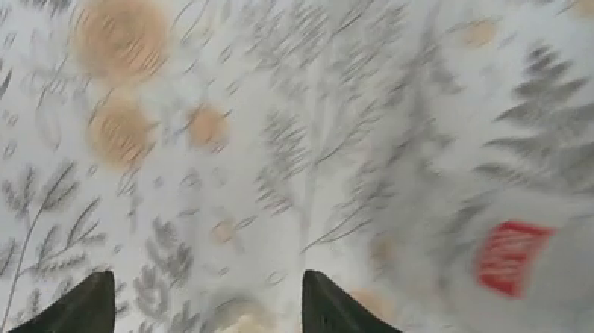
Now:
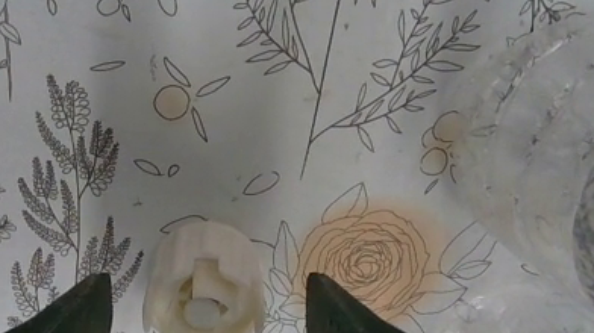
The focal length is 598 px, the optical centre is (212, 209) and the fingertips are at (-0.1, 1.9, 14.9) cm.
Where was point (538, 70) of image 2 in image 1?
[427, 205]
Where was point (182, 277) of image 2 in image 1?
out of view
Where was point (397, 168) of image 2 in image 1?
[355, 266]
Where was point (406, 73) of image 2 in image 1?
[354, 210]
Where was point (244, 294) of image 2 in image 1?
out of view
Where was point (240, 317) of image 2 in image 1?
out of view
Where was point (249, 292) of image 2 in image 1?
out of view
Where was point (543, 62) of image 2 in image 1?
[432, 200]
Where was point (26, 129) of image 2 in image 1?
[141, 249]
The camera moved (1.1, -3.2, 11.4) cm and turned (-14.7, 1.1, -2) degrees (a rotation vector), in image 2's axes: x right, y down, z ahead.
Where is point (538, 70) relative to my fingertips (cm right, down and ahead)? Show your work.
Same point in image 1: (427, 205)
Lens distortion: small
Without the rotation = (427, 205) rotated by (14.7, -1.1, 2) degrees = (424, 56)
Disparity in x = 424 - 538 = -114 px
Pixels from centre = 424 - 212 = 212 px
Depth = (focal length * move right - pixels from centre * move ahead) / disparity = (598 * 1.1 - 212 * 11.4) / (-114) = (657.8 - 2416.8) / (-114) = -1759 / (-114) = 15.4 cm
Right of the camera = (x - centre x) * depth / focal length = (538 - 212) * 15.4 / 598 = 8.4 cm
Down from the camera = (y - centre y) * depth / focal length = (70 - 209) * 15.4 / 598 = -3.6 cm
From the fingertips = (right, down, depth) - fingertips = (8.4, -3.6, 15.4) - (-0.1, 1.9, 14.9) = (8.5, -5.5, 0.5) cm
If I closed now, would that point be between the fingertips? no
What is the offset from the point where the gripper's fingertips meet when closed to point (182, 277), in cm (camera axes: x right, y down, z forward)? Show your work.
Same point in image 1: out of view, so can't triangulate
Depth by eye ≈ 15.5 cm
Right of the camera = (x - centre x) * depth / focal length = (182 - 212) * 15.5 / 598 = -0.8 cm
Down from the camera = (y - centre y) * depth / focal length = (277 - 209) * 15.5 / 598 = 1.8 cm
From the fingertips = (right, down, depth) - fingertips = (-0.8, 1.8, 15.5) - (-0.1, 1.9, 14.9) = (-0.7, -0.1, 0.6) cm
If I closed now, would that point be between the fingertips? yes
